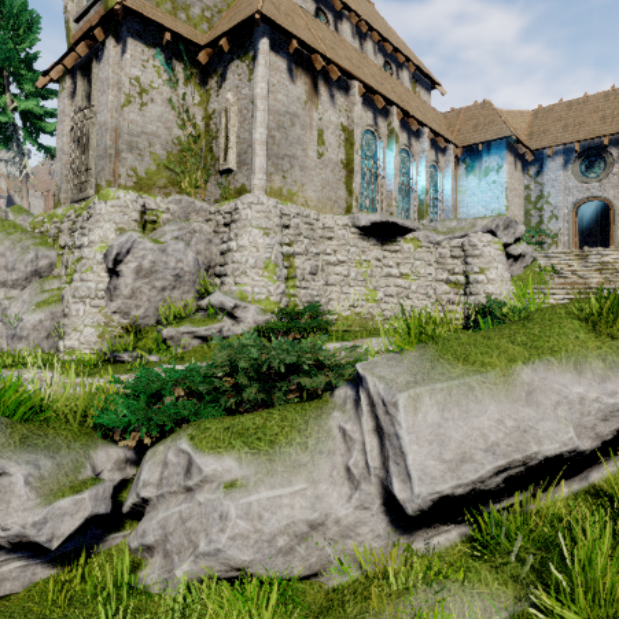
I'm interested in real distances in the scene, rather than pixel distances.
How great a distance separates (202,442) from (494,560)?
348 cm

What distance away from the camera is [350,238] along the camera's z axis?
1635 centimetres

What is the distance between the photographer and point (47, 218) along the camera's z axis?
668 inches

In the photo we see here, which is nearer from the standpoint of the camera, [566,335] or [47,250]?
[566,335]

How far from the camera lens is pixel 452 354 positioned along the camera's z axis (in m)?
5.33

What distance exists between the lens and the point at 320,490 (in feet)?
16.6

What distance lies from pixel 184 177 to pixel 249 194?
3.27 m

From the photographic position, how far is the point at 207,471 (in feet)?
16.6

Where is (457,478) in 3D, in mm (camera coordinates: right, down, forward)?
(1478, 1672, 4425)

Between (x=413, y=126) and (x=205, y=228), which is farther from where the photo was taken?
(x=413, y=126)

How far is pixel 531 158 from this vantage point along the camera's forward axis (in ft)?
80.4

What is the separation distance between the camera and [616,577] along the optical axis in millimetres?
4350

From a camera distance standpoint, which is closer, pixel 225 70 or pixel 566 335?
pixel 566 335

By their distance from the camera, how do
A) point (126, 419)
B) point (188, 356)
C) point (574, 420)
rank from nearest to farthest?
point (574, 420), point (126, 419), point (188, 356)

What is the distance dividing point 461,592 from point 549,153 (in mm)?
25413

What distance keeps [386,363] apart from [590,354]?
2309 mm

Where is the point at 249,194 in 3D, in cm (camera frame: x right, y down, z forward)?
(-190, -366, 1374)

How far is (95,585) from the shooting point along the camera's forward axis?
16.9 ft

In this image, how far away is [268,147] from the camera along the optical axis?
14.5m

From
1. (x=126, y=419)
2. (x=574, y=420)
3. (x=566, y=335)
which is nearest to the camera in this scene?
(x=574, y=420)

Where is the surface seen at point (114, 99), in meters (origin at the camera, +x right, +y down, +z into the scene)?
(-6.41, -6.93, 14.29)

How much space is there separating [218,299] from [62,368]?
12.8 feet

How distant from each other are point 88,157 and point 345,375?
1517cm
